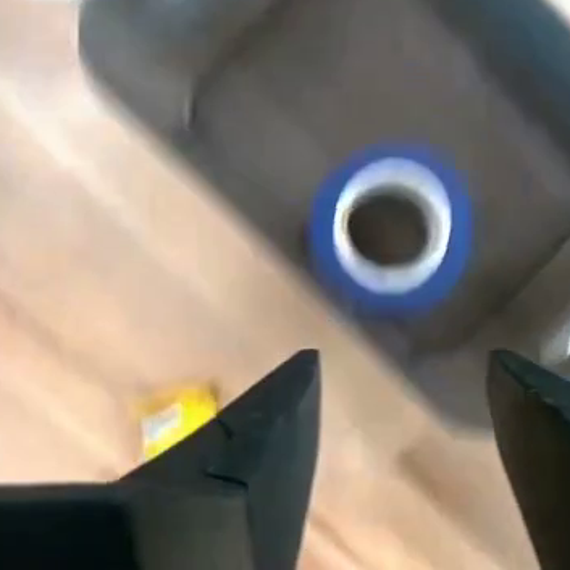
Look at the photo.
Ignoring sideways offset, the grey bin @ (239,86) is ahead of the fingertips along the gripper's axis by 155 millimetres.
Lining up the fingers on the grey bin @ (239,86) means moving them 67 millimetres left and 55 millimetres up.
